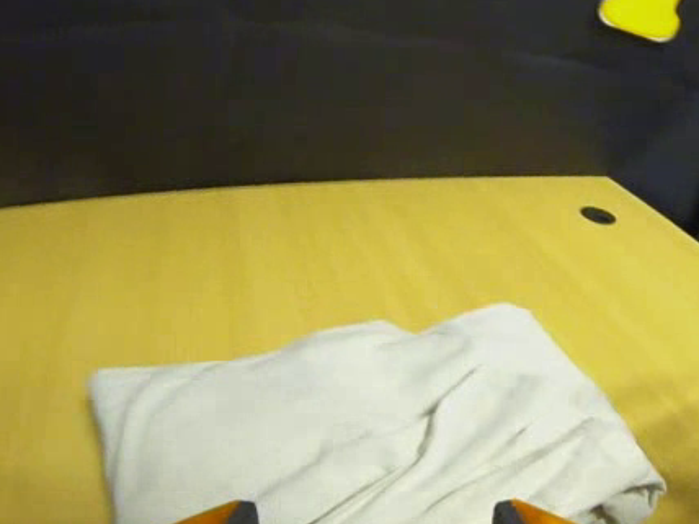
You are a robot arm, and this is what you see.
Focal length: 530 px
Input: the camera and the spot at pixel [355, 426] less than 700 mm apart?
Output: yes
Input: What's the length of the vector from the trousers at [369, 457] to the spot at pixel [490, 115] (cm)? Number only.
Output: 47.7
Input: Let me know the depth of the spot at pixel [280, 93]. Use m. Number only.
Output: 0.501
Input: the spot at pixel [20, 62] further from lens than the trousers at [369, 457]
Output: yes
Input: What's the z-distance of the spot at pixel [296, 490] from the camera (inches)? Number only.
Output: 10.4
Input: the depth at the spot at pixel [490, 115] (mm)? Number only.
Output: 594
